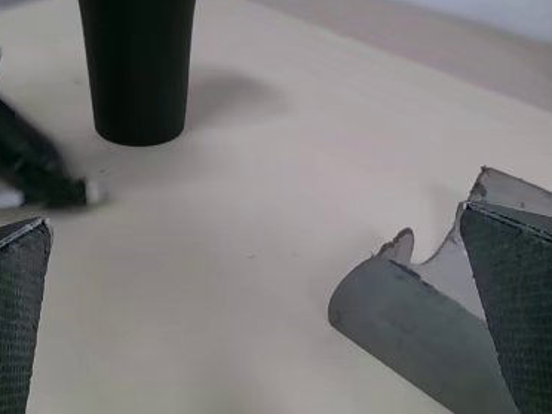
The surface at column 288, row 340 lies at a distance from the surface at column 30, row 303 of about 16.5 cm.
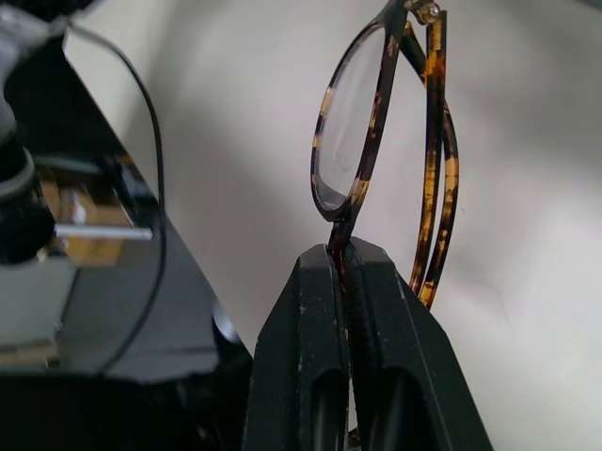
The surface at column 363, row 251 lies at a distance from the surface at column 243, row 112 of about 21.9 cm.
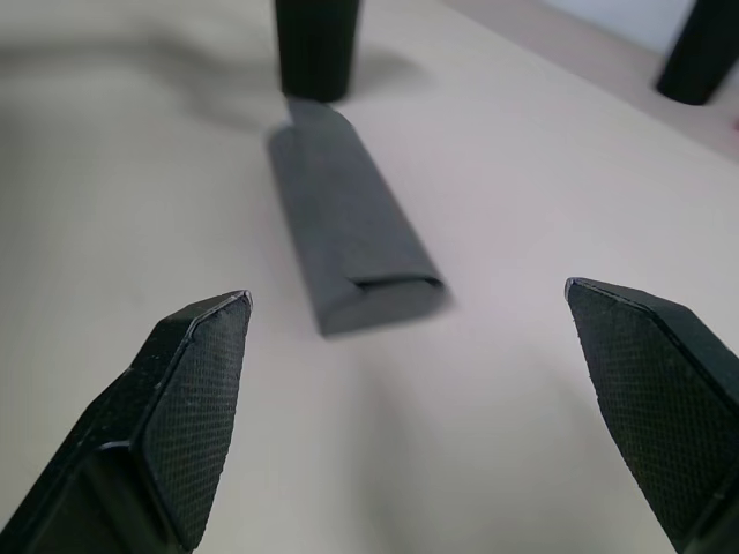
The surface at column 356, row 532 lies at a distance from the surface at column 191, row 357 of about 11.0 cm.
